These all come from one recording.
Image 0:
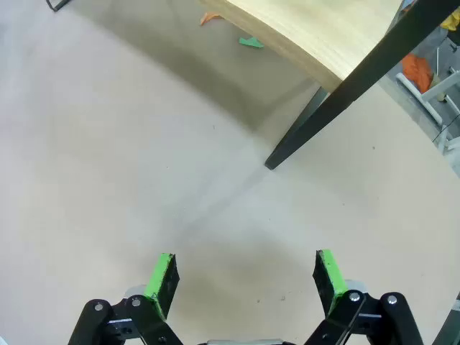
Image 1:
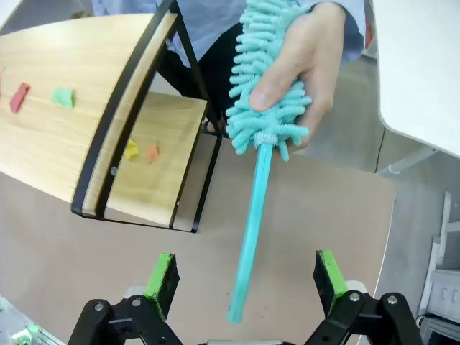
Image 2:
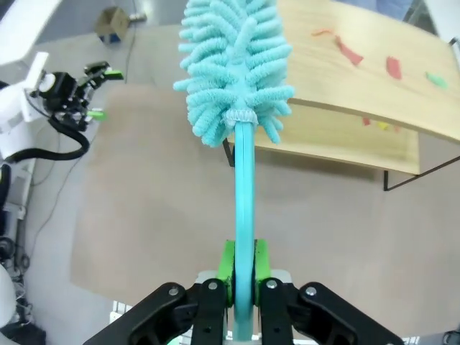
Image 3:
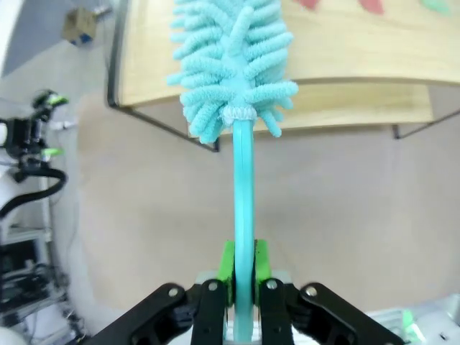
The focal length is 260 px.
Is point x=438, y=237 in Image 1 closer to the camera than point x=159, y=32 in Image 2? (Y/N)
Y
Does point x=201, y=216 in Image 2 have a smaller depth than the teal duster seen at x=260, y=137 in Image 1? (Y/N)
N
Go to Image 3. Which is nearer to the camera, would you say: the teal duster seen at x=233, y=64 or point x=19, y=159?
the teal duster seen at x=233, y=64
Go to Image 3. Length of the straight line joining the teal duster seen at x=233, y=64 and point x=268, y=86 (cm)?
roughly 2.1 cm
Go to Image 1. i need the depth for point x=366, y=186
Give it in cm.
roughly 50.2 cm
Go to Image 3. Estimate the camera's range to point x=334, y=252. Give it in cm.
roughly 50.3 cm
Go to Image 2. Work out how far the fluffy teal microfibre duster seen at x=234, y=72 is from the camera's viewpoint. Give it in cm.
roughly 12.0 cm
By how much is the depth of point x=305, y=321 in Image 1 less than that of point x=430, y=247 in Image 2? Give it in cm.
8.2 cm
